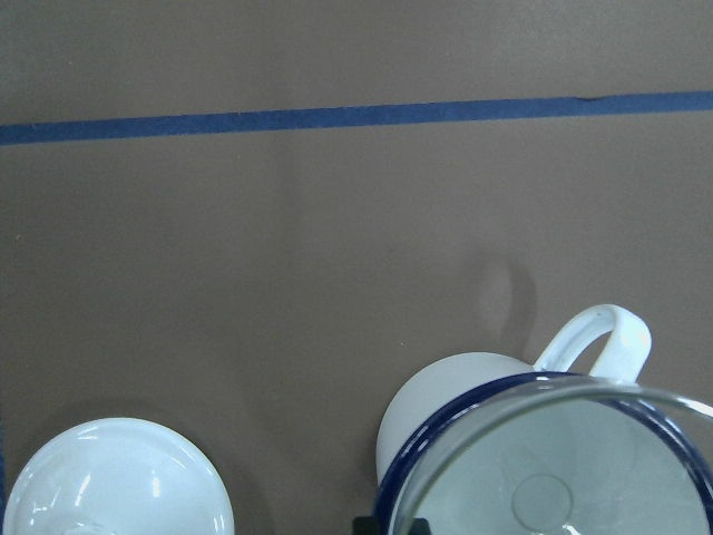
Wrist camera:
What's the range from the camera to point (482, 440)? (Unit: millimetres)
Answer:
189 mm
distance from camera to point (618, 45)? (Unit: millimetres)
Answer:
254 mm
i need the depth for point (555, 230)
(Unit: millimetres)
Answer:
252 mm
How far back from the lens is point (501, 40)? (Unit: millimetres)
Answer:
254 mm
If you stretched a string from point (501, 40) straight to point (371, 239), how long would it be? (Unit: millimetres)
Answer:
117 mm
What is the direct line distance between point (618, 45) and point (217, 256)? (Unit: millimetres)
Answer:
222 mm
